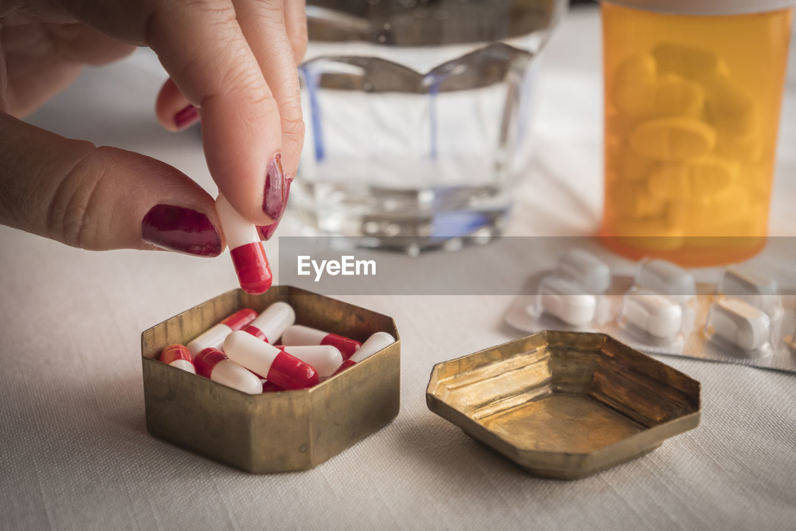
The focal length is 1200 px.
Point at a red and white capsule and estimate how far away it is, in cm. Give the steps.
Position in the image: (244, 249)
Edges: (219, 195), (263, 292)
Span in pixels = √((263 − 219)² + (292 − 195)²) = 107 px
Physical span ≈ 1.9 cm
Distance from the camera = focal length × physical span / span in pixels = 1200 × 1.9 / 107 = 21.3 cm
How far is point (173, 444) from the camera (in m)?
0.214
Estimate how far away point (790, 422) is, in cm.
22.0
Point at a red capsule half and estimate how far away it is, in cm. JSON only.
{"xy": [252, 267], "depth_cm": 21.2}
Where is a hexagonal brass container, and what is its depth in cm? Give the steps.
Position in the image: (564, 400)
Edges: (426, 393), (698, 408)
Span in pixels = √((698 − 426)² + (408 − 393)²) = 272 px
Physical span ≈ 4.9 cm
Distance from the camera = focal length × physical span / span in pixels = 1200 × 4.9 / 272 = 21.6 cm
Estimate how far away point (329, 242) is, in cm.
29.4
